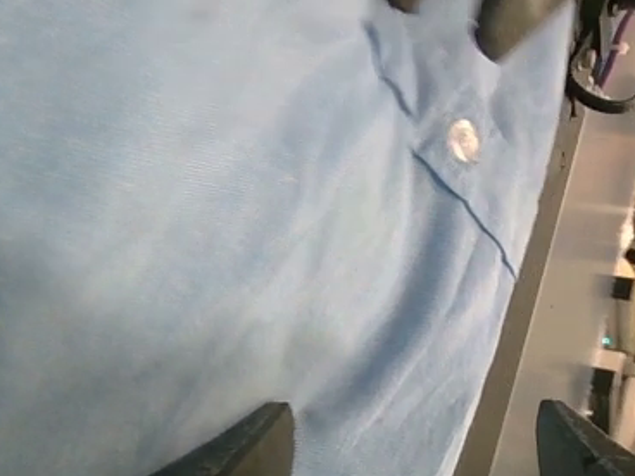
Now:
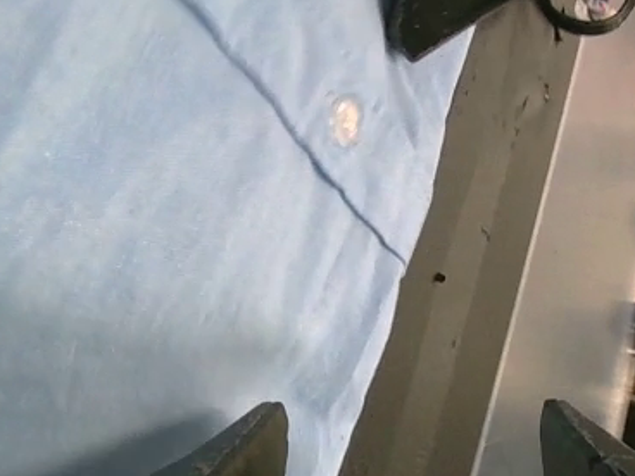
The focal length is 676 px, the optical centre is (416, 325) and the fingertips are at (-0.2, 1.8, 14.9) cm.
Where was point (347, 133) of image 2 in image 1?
[466, 151]
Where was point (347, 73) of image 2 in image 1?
[460, 99]
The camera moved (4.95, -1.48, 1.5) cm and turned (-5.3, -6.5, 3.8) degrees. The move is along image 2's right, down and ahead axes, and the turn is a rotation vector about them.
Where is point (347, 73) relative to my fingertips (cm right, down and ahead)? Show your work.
Same point in image 1: (460, 99)
Lens distortion: small
Without the rotation = (460, 99) rotated by (5.3, 6.5, -3.8) degrees = (523, 18)
Disparity in x = 523 - 347 = 176 px
Pixels from centre = 523 - 416 = 107 px
Depth = (focal length * move right - pixels from centre * move ahead) / disparity = (676 * 4.95 - 107 * 1.5) / 176 = (3346.2 - 160.5) / 176 = 3185.7 / 176 = 18.1 cm
Right of the camera = (x - centre x) * depth / focal length = (347 - 416) * 18.1 / 676 = -1.8 cm
Down from the camera = (y - centre y) * depth / focal length = (73 - 325) * 18.1 / 676 = -6.7 cm
Offset = (right, down, depth) - fingertips = (-1.8, -6.7, 18.1) - (-0.2, 1.8, 14.9) = (-1.6, -8.5, 3.2) cm
If I closed now, would that point be between the fingertips? no
